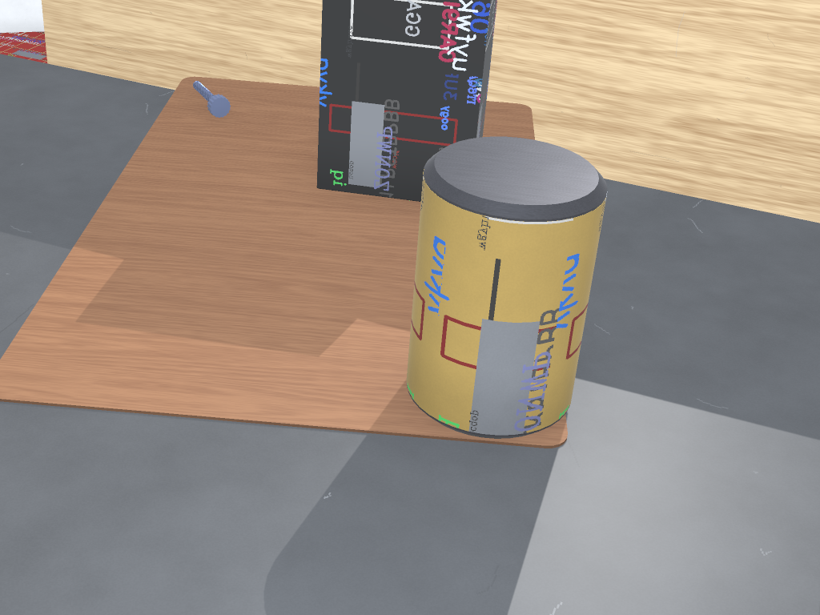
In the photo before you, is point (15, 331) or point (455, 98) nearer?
point (15, 331)

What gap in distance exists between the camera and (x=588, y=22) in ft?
3.323

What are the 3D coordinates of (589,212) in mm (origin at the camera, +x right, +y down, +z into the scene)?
(69, -36, 441)

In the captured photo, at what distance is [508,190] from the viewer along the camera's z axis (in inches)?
17.37

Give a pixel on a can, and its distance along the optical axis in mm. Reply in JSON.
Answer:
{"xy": [502, 283], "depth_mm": 444}

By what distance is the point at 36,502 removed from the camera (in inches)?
17.15

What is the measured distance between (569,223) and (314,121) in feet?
1.231

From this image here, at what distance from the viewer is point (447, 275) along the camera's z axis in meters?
0.454

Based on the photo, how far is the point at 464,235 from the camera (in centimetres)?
44.0

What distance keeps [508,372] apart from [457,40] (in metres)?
0.237

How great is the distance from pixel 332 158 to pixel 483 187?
24.8cm

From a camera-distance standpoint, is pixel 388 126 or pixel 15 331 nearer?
pixel 15 331

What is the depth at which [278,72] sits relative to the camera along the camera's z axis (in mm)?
1144

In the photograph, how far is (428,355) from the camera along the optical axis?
0.478 metres

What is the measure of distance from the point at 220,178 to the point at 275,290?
13.7 centimetres

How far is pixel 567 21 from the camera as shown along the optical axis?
3.343 feet

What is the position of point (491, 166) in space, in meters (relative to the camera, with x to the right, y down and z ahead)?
(0.032, -0.056, 0.459)

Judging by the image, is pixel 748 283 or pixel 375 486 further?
pixel 748 283
